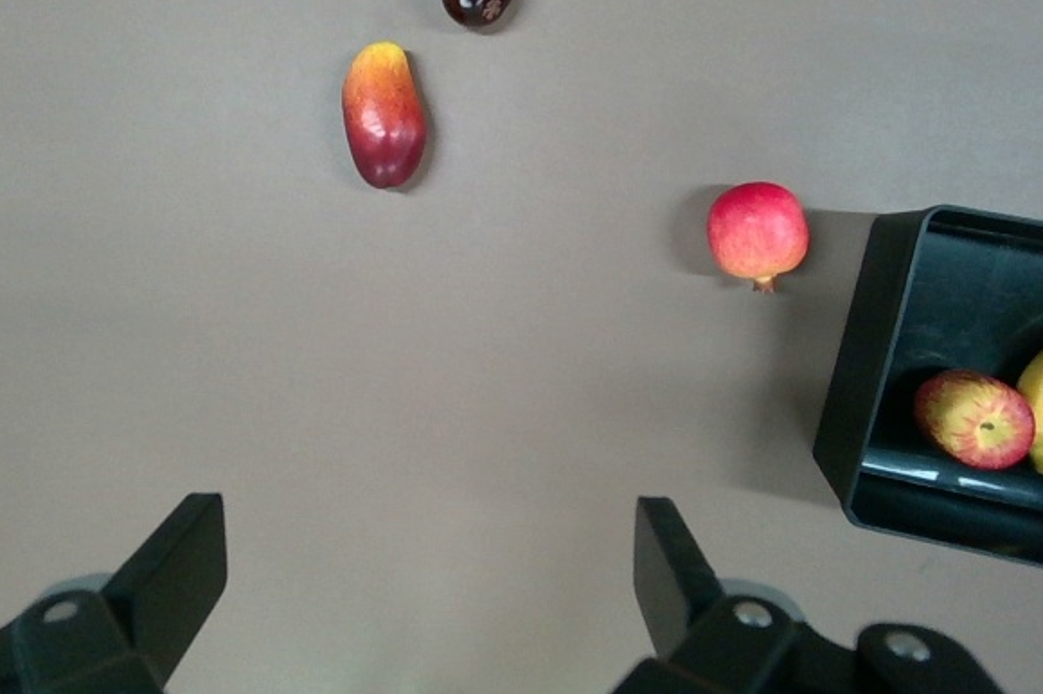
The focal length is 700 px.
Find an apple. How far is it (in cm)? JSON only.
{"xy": [975, 421], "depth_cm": 52.3}
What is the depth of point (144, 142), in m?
0.660
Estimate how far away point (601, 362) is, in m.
0.625
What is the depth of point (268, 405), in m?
0.675
